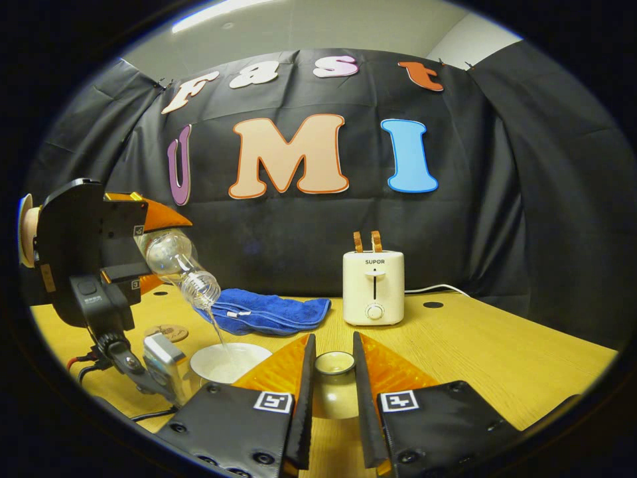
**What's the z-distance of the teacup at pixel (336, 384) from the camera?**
Roughly 94 millimetres.

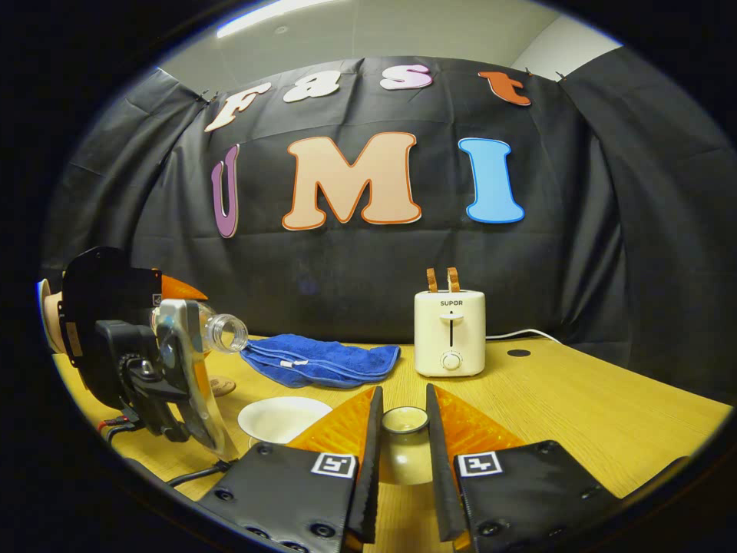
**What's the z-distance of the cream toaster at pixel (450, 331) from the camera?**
Roughly 398 millimetres.

